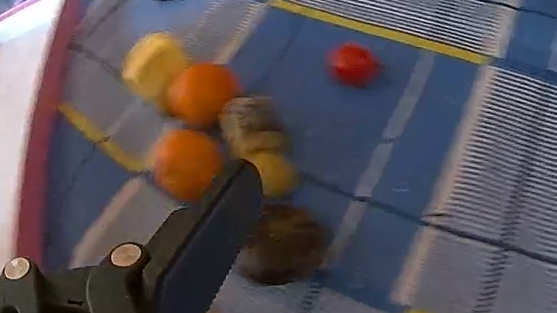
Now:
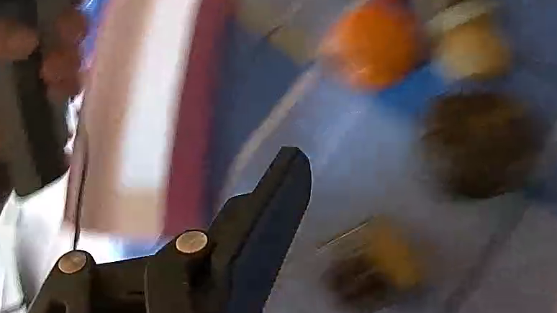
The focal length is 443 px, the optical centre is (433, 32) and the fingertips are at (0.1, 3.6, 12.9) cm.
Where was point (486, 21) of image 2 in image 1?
[279, 150]
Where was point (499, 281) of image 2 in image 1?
out of view
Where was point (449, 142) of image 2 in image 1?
[254, 242]
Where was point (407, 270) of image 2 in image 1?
out of view
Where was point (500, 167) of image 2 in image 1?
[294, 261]
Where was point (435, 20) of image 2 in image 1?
[239, 145]
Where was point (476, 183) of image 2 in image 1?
[277, 274]
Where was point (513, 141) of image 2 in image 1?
[306, 240]
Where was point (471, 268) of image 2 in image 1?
out of view
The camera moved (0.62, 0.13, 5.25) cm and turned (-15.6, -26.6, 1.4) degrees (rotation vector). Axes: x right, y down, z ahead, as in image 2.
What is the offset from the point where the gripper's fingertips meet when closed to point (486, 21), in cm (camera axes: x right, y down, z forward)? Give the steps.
Same point in image 1: (279, 150)
Lens distortion: too large to triangulate
Depth ≈ 18.9 cm
Right of the camera = (x − centre x) × depth / focal length = (486 − 433) × 18.9 / 443 = 2.3 cm
Down from the camera = (y − centre y) × depth / focal length = (21 − 32) × 18.9 / 443 = -0.5 cm
Offset = (right, down, depth) − fingertips = (2.3, -0.5, 18.9) − (0.1, 3.6, 12.9) = (2.2, -4.1, 6.0) cm
Between the fingers? no
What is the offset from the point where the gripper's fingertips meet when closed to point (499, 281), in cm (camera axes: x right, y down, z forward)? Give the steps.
Same point in image 1: out of view, so can't triangulate
Depth ≈ 15.0 cm
Right of the camera ≈ 2.5 cm
Down from the camera ≈ 9.6 cm
Offset = (right, down, depth) − fingertips = (2.5, 9.6, 15.0) − (0.1, 3.6, 12.9) = (2.4, 6.0, 2.1) cm
Between the fingers? no
